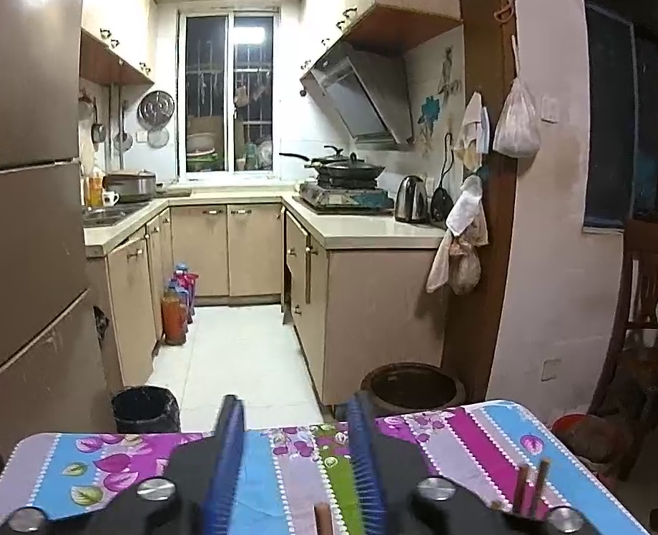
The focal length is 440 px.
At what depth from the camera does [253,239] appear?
2.968 meters

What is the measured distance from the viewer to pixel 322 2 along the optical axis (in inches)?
87.22

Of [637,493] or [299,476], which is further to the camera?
[637,493]

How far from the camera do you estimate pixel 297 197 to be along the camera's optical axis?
2670 mm

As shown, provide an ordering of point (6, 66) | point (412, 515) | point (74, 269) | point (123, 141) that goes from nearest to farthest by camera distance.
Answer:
1. point (412, 515)
2. point (6, 66)
3. point (74, 269)
4. point (123, 141)

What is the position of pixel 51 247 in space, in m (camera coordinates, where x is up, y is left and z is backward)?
(0.050, 0.606, -0.829)

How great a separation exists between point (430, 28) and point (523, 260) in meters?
1.029

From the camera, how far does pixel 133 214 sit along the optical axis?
2167 millimetres

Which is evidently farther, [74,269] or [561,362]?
[561,362]

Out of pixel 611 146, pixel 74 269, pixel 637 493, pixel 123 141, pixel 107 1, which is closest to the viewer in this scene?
pixel 74 269

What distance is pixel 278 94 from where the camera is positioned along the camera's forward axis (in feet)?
10.749

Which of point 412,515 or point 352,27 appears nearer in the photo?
point 412,515

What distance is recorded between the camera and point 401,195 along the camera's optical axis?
75.81 inches

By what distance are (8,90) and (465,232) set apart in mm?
1359

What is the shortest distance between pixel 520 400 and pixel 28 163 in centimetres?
180.0

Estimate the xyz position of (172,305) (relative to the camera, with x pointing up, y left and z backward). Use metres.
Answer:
(-0.213, 0.901, -2.432)

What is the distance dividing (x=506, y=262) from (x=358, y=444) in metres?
1.444

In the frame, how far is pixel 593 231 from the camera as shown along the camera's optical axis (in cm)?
149.1

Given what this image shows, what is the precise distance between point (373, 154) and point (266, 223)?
0.863m

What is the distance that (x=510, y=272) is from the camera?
142.2 centimetres

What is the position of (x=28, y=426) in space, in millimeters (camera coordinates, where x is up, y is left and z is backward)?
(-309, 585, -677)

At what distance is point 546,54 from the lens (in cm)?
126.3

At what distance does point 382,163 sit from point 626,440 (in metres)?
1.928
